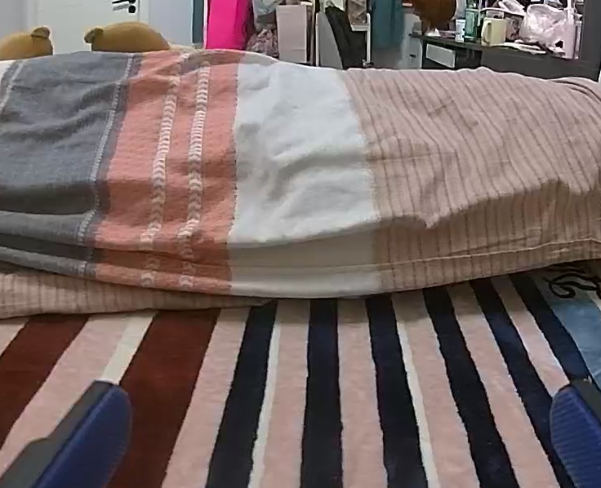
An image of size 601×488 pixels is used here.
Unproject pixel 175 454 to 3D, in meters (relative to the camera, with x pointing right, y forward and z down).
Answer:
(-0.103, 0.368, 0.168)

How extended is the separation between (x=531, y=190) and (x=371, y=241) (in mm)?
195

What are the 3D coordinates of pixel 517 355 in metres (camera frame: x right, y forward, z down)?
(0.228, 0.487, 0.119)

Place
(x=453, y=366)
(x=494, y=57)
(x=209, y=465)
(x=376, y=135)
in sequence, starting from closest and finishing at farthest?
(x=209, y=465) < (x=453, y=366) < (x=376, y=135) < (x=494, y=57)

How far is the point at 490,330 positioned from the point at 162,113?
0.487 meters

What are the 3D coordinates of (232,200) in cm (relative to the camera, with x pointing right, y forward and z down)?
(-7.8, 56.5, -4.9)

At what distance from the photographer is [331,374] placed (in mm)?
474

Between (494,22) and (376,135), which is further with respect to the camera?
(494,22)

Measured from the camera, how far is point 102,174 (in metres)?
0.545

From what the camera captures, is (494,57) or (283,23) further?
(283,23)

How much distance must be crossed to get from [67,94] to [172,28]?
8.295ft

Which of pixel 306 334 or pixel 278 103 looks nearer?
pixel 306 334

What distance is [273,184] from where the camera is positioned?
1.857 ft

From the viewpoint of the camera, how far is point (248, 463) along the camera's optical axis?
14.35 inches

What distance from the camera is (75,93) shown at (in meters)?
0.609

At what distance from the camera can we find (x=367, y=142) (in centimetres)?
58.2

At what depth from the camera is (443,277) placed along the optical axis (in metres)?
0.550

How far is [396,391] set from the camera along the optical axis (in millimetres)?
448

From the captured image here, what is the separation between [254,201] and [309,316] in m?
0.144

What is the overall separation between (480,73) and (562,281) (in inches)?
12.42

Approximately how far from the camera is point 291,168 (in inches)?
22.34

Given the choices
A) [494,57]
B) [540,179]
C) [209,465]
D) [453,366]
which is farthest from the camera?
[494,57]

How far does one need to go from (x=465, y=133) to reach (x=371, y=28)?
7.541 feet
